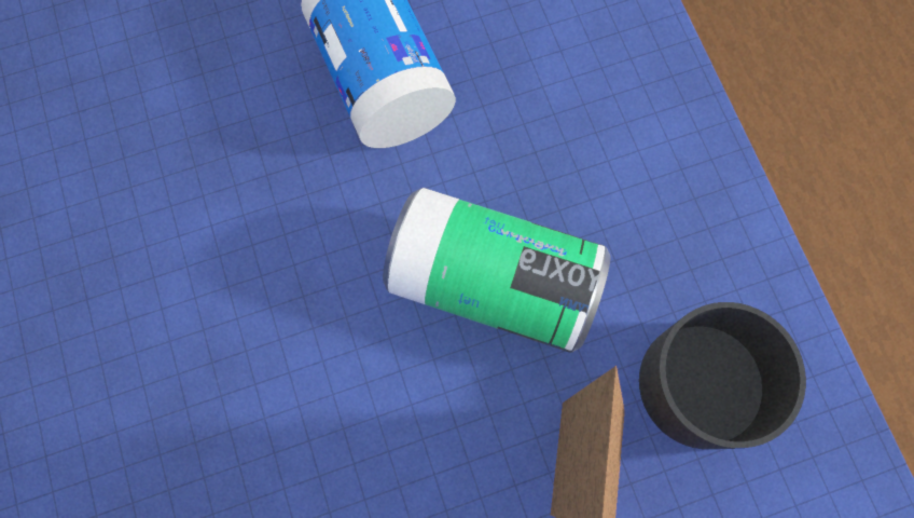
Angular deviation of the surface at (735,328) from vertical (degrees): 1 degree
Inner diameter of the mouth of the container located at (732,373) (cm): 7.3 cm
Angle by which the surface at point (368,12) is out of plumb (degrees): 87 degrees
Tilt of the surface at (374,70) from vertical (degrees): 72 degrees
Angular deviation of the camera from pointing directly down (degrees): 15 degrees
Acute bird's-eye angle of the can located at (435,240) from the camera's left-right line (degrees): 19 degrees
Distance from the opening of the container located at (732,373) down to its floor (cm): 5.3 cm
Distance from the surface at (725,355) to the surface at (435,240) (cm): 19.6 cm
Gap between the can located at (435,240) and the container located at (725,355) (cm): 4.0 cm
